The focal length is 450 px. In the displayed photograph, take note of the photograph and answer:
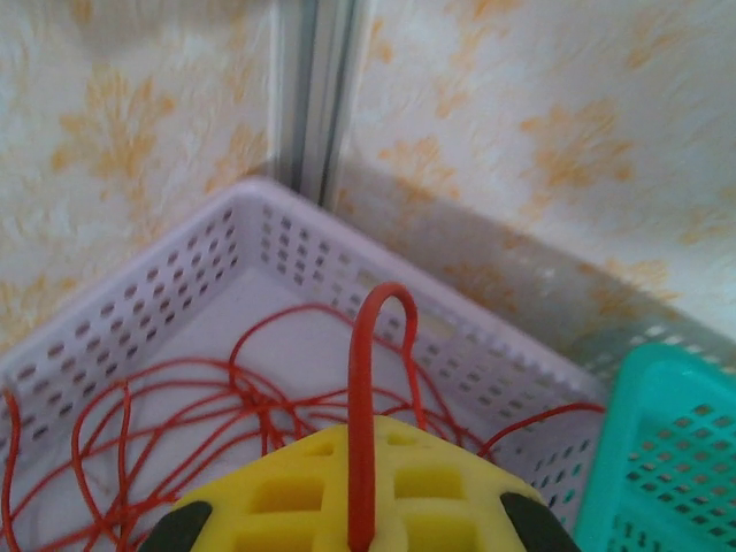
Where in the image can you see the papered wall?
[516,104]

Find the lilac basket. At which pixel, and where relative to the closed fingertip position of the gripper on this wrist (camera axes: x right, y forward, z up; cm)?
[288, 230], offset (-4.9, 19.5, 6.4)

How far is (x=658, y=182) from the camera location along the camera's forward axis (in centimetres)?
21.8

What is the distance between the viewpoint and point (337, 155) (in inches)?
12.33

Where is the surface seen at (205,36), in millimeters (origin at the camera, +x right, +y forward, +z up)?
(-70, 199, 107)

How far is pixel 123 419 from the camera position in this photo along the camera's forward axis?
25.2 centimetres

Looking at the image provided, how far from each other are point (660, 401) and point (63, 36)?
312 mm

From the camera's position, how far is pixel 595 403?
23.4 centimetres

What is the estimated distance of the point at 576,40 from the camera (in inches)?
7.82

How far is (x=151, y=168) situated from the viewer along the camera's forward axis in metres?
0.215

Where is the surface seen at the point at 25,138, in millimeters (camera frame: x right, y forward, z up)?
(-117, 156, 48)

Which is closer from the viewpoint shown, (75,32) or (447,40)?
(75,32)

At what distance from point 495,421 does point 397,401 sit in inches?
2.56

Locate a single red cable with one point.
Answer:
(366, 345)

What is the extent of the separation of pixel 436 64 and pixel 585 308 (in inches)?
6.89

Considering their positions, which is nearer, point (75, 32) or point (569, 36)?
point (75, 32)

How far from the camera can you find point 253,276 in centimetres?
33.2

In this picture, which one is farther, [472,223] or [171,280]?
[472,223]

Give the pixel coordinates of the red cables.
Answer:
(148,403)

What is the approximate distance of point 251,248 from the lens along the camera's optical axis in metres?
0.317

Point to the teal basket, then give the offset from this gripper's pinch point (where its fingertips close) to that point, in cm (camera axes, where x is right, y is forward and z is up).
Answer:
(667,459), offset (17.7, 16.9, -7.2)

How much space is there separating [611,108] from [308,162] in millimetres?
180
